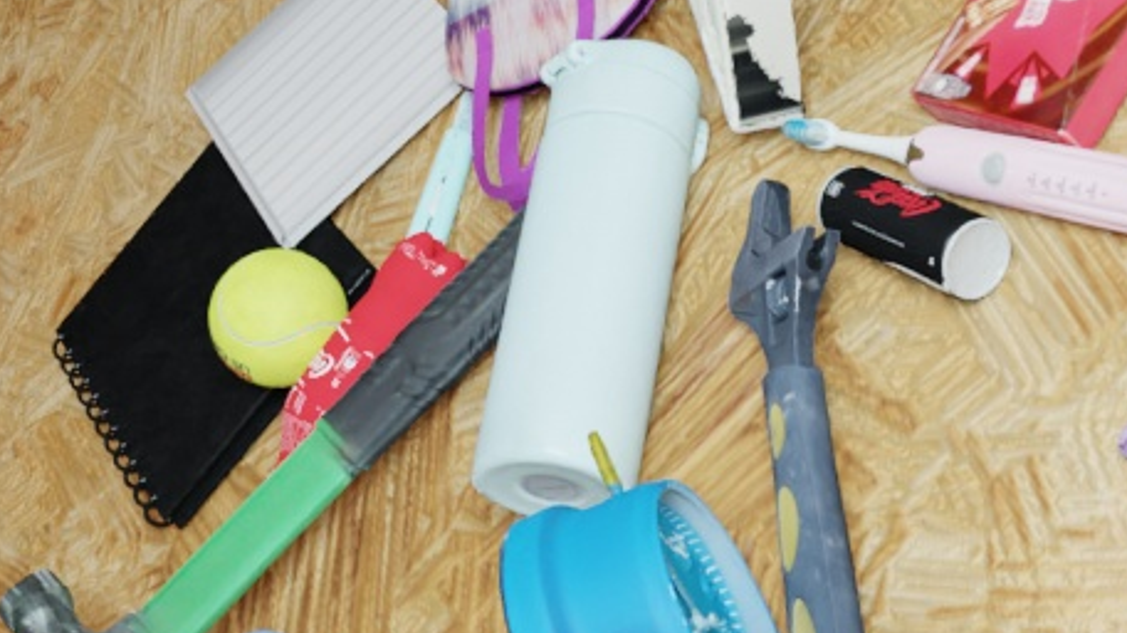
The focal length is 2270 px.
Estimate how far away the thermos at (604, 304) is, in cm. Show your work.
Opposite edges: (636, 39), (550, 507)
Physical size across the view ≈ 19.6 cm
Apparent size = √((636 - 550)² + (507 - 39)²) = 476 px
Distance = focal length × physical size / apparent size = 2270 × 19.6 / 476 = 93.5 cm
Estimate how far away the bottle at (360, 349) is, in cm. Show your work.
Opposite edges: (462, 257), (279, 457)
Physical size across the view ≈ 12.5 cm
Apparent size = √((462 - 279)² + (457 - 257)²) = 271 px
Distance = focal length × physical size / apparent size = 2270 × 12.5 / 271 = 104.7 cm
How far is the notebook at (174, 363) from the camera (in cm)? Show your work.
Opposite edges: (331, 218), (120, 472)
Physical size across the view ≈ 17.5 cm
Apparent size = √((331 - 120)² + (472 - 218)²) = 330 px
Distance = focal length × physical size / apparent size = 2270 × 17.5 / 330 = 120.4 cm
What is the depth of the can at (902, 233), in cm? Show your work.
Opposite edges: (822, 188), (1005, 273)
Physical size across the view ≈ 7.5 cm
Apparent size = √((1005 - 822)² + (273 - 188)²) = 202 px
Distance = focal length × physical size / apparent size = 2270 × 7.5 / 202 = 84.3 cm
